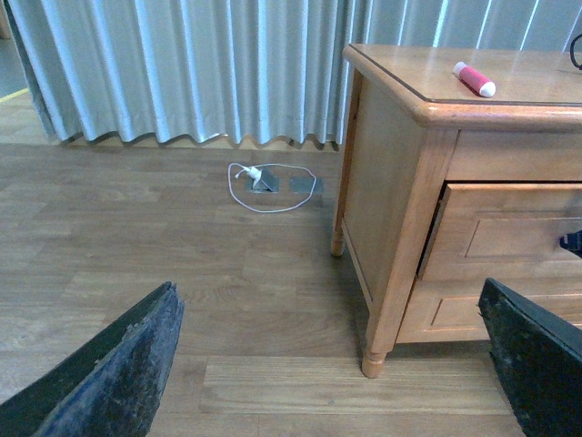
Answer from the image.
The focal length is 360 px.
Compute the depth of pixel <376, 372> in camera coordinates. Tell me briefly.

It's 67.6 cm away.

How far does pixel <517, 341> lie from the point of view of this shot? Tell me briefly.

8.4 cm, roughly.

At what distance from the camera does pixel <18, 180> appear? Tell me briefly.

I'd estimate 132.0 cm.

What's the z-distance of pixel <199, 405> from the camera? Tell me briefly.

Approximately 63.6 cm.

